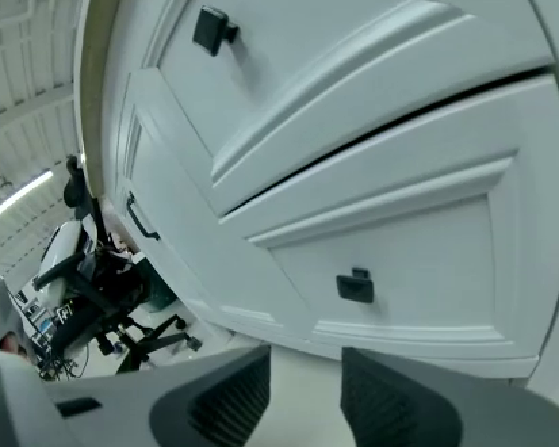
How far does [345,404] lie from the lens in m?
0.081

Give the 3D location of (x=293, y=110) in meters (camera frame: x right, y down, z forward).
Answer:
(0.007, -0.068, 0.116)

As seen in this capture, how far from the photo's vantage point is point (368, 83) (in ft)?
0.274

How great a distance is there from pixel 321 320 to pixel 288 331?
91 mm

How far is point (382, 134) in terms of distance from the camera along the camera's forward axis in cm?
9.3

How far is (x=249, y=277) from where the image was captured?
26.6 centimetres

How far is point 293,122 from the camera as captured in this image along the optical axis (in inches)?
4.69

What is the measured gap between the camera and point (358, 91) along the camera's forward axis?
0.088 meters

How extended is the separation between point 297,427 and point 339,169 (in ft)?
1.598

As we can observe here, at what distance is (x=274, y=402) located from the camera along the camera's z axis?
373mm

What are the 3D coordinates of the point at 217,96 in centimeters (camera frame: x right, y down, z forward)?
(-5.0, -9.9, 15.0)

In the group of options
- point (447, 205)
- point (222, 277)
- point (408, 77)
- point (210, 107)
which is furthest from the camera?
point (222, 277)

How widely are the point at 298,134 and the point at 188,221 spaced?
0.733 feet

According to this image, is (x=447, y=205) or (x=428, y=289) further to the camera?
(x=428, y=289)

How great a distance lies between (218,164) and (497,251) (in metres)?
0.219

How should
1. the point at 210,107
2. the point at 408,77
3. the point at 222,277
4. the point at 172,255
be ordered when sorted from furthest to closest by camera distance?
the point at 172,255
the point at 222,277
the point at 210,107
the point at 408,77

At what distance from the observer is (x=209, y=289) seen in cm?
40.7

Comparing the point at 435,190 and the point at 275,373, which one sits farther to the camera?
the point at 275,373

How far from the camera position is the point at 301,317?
246 mm

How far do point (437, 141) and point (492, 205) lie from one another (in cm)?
4.7

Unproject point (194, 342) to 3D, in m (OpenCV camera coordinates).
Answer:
(-0.342, 0.445, 0.698)

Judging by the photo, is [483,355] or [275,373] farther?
[275,373]

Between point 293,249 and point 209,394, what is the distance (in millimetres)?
141
